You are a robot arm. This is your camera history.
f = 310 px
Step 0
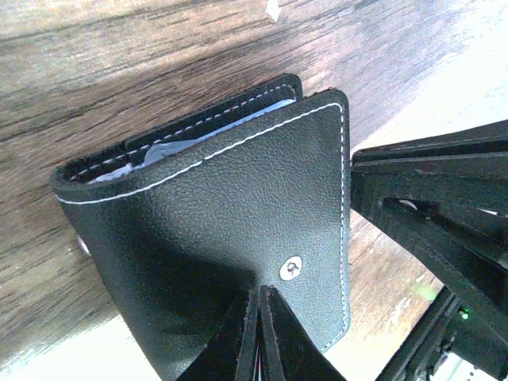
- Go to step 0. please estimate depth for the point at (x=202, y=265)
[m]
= 0.078
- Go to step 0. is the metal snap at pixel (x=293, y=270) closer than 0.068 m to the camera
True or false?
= false
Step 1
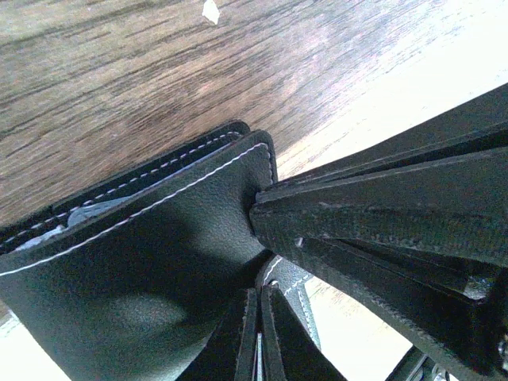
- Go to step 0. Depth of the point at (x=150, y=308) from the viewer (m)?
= 0.075
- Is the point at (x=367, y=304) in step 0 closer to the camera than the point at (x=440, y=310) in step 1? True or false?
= false
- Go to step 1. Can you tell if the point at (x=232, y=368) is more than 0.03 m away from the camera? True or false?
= true
